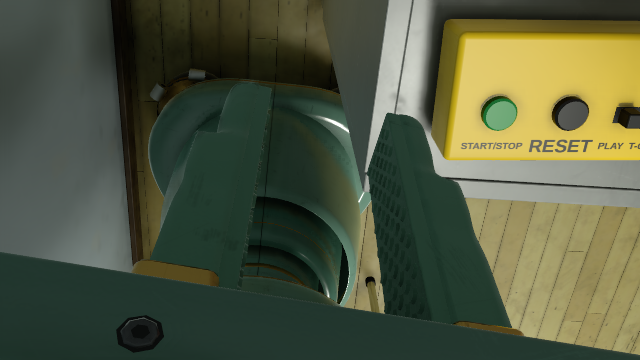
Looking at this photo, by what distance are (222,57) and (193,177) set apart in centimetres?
117.9

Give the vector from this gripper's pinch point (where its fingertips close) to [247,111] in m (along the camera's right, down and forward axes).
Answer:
(-0.018, -0.002, -0.023)

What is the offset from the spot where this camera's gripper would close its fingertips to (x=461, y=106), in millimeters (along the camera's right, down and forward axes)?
(98, -38, 232)

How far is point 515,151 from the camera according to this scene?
40.3 cm

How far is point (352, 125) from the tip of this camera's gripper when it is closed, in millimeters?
403

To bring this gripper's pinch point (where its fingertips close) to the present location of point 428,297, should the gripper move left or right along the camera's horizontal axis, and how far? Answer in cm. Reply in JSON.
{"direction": "right", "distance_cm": 1.8}

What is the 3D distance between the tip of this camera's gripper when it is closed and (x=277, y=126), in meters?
0.799

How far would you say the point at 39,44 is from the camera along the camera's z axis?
0.806 m

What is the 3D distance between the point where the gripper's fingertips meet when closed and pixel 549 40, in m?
0.274

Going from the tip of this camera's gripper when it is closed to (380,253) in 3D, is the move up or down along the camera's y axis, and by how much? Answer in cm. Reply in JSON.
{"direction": "down", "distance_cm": 3.0}

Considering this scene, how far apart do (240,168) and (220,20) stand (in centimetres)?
115.8

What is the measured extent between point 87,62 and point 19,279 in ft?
3.447

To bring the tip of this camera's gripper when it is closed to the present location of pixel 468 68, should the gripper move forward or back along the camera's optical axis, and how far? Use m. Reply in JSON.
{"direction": "forward", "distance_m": 0.220}

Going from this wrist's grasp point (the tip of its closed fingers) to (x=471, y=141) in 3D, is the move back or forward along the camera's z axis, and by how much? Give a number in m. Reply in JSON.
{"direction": "forward", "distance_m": 0.245}

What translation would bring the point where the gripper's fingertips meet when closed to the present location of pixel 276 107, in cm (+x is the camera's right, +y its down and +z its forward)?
(-8.1, -12.0, 86.4)

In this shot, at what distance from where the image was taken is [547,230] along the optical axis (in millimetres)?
1489

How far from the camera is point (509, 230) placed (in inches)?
58.42

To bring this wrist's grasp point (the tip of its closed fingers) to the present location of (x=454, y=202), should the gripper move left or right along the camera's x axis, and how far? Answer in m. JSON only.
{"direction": "right", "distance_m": 0.028}

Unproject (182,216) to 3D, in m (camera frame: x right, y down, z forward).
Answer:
(-0.023, 0.006, 0.094)

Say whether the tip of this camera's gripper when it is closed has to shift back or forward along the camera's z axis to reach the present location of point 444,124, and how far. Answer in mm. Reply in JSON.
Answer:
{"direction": "forward", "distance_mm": 248}
